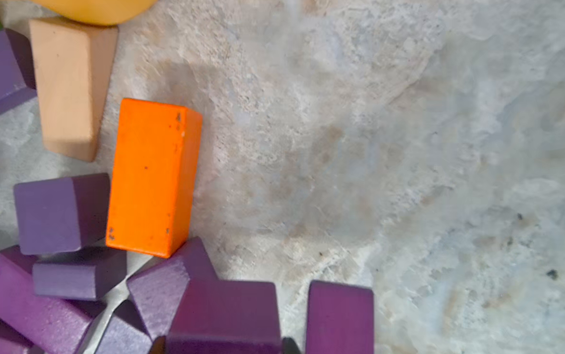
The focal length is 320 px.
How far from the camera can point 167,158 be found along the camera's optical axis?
0.411 ft

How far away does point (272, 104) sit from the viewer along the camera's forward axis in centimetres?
15.4

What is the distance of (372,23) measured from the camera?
153 mm

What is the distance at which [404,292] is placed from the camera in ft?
0.53

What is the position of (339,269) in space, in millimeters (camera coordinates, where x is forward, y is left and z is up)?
(161, -25, -41)

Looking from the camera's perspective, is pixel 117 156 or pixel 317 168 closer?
pixel 117 156

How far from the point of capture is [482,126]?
158 millimetres

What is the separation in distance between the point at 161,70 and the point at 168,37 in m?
0.01

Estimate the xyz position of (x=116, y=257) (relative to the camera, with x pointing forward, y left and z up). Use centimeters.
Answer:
(14.7, 8.0, -3.6)

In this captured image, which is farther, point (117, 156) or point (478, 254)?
point (478, 254)

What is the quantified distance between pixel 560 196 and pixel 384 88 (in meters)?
0.09

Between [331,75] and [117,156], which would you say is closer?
[117,156]

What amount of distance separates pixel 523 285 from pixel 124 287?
0.19 metres

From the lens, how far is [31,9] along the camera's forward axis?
0.482 feet

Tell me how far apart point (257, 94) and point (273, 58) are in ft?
0.06

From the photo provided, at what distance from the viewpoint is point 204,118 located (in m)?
0.15

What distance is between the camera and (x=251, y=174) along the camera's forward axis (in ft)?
0.51

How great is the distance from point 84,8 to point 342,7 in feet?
0.37

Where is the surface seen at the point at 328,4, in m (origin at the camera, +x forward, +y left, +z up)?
(0.151, -0.020, 0.074)

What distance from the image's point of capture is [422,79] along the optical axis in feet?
0.51

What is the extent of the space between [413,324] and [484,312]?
0.104 feet
